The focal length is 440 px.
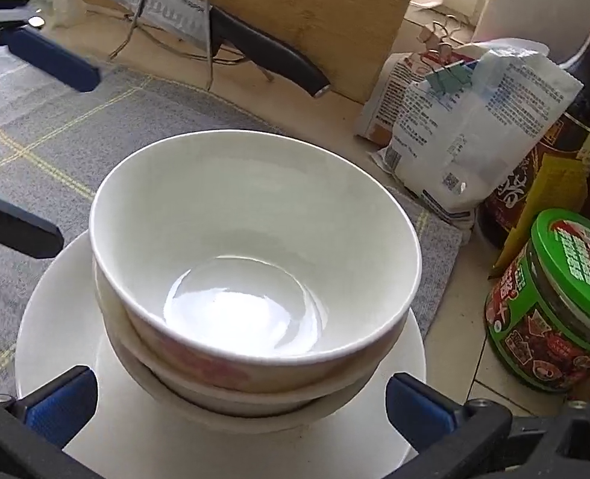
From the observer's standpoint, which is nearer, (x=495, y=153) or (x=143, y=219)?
(x=143, y=219)

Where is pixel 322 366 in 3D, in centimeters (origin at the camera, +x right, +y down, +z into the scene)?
(0.7, 2.9, 10.2)

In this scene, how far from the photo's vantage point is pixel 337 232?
0.162 meters

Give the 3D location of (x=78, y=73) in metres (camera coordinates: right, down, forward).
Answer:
(-0.108, -0.088, 0.200)

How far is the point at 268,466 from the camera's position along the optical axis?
17.1 centimetres

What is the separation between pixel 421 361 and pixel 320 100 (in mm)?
333

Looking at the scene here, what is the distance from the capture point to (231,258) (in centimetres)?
16.9

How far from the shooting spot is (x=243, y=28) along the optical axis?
0.356 meters

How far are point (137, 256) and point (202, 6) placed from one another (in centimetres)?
31.8

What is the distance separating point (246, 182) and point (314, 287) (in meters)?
0.046

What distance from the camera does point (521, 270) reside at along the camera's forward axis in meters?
0.254

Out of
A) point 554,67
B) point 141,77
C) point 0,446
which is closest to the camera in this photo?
point 0,446

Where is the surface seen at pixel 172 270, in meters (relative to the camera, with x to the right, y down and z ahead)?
(-0.043, 0.011, 0.155)

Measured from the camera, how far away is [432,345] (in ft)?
0.868

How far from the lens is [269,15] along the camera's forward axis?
0.363 metres

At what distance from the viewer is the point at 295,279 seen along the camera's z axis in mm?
167

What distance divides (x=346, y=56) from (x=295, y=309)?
10.56 inches

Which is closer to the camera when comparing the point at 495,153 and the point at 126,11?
the point at 495,153

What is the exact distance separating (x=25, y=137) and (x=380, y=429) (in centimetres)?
34.5

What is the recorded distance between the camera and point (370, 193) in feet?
0.512

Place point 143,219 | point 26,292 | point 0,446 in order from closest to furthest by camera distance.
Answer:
point 0,446 < point 143,219 < point 26,292

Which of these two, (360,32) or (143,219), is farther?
(360,32)

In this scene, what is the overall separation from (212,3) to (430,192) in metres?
0.259
